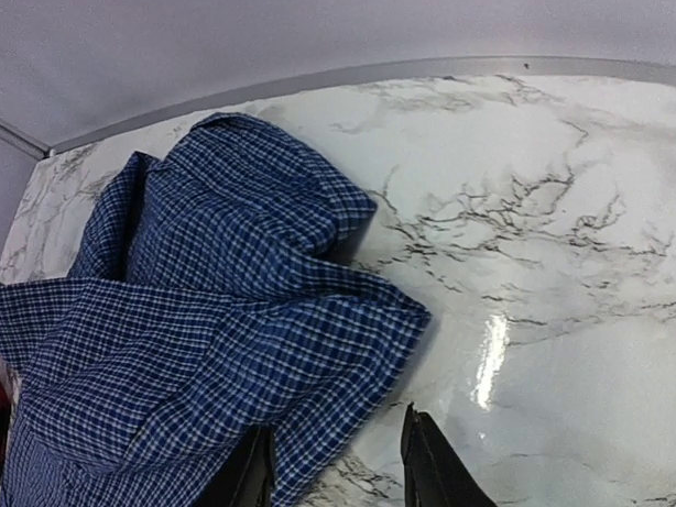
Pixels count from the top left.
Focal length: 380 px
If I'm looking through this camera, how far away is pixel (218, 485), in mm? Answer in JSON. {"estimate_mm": 64}
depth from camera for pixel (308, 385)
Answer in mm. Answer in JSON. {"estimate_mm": 146}
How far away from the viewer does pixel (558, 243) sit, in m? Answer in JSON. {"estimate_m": 0.147}
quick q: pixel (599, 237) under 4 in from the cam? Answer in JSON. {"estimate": false}
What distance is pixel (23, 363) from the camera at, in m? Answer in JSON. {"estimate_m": 0.183}
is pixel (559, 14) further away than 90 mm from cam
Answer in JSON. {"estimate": true}
